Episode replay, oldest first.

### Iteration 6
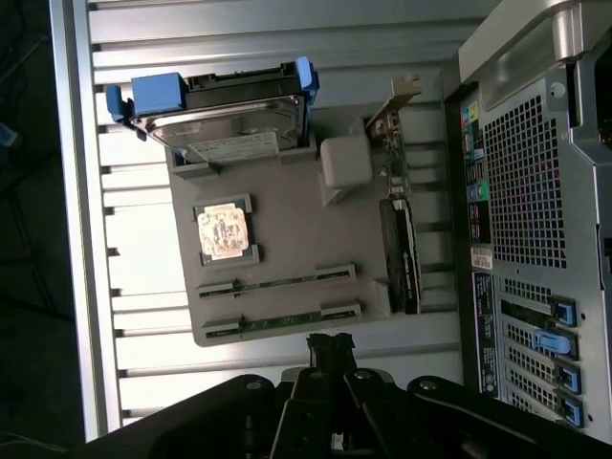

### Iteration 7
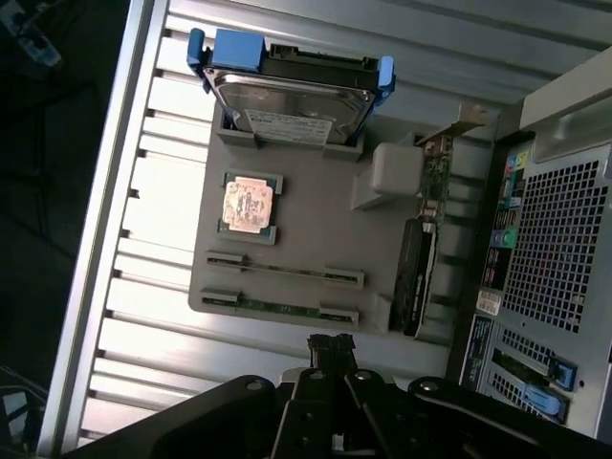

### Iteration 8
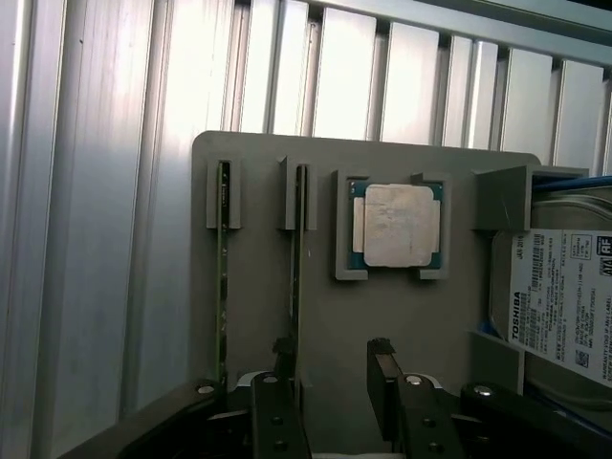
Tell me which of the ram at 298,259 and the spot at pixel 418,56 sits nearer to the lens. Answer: the ram at 298,259
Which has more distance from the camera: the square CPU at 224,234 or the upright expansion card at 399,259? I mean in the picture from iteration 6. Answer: the square CPU
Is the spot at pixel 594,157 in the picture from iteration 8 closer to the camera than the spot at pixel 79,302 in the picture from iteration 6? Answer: yes
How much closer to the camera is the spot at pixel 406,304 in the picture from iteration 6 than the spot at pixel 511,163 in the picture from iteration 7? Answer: 0.050m
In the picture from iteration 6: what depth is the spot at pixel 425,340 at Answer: 0.370m
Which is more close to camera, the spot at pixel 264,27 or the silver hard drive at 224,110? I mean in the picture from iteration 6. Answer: the silver hard drive at 224,110
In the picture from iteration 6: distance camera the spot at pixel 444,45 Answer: 0.368m
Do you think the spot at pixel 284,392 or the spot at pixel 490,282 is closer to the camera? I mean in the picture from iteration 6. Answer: the spot at pixel 284,392
